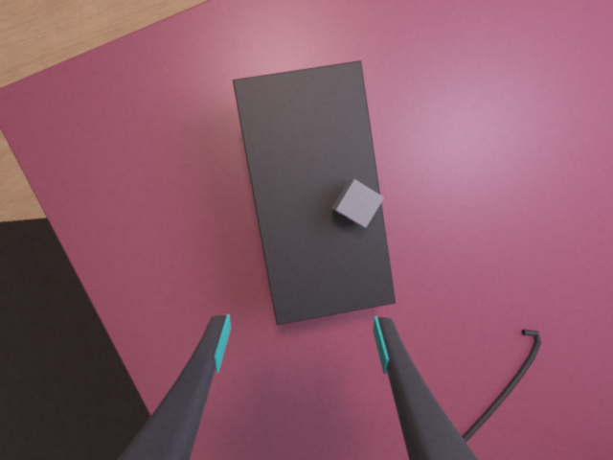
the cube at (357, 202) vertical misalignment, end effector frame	up 0.2 inches
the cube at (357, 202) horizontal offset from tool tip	right 1.2 inches
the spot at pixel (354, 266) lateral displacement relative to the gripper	right 1.3 inches
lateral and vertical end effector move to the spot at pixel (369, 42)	right 1.9 inches, up 3.5 inches
